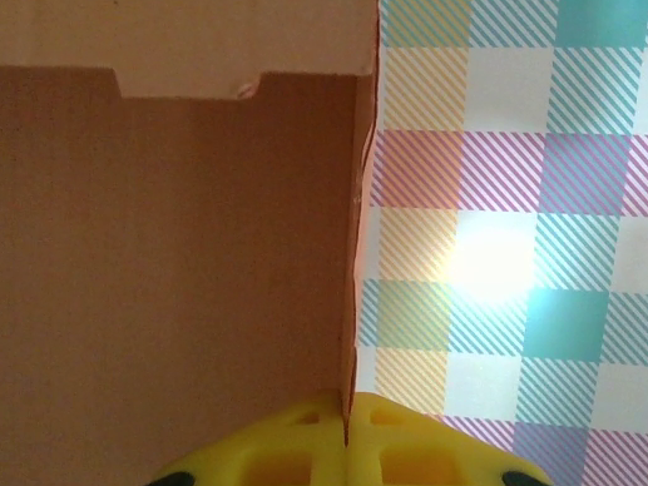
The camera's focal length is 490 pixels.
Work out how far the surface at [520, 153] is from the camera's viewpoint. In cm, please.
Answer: Somewhere near 53.0 centimetres.
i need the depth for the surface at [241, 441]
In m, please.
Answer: Roughly 0.074 metres.
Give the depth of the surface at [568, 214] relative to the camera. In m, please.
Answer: About 0.537 metres.
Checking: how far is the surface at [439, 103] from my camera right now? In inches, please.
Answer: It's 21.0 inches away.
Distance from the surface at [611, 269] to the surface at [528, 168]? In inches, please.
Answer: Roughly 5.9 inches in a straight line.
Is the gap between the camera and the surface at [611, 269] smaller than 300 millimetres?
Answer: no
